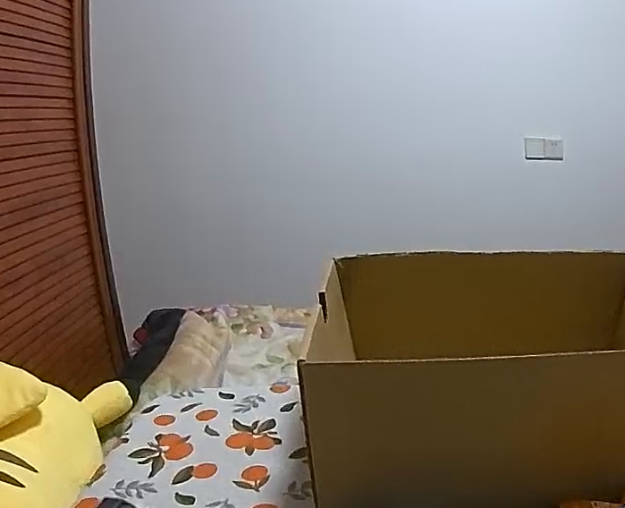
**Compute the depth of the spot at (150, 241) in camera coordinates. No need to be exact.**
2.3 m, roughly.

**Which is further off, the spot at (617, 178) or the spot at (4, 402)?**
It's the spot at (617, 178).

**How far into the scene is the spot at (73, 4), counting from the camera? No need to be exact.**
Its depth is about 1.2 m.

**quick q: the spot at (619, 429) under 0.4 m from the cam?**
yes

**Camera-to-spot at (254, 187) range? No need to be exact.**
It's roughly 2.2 m from the lens.

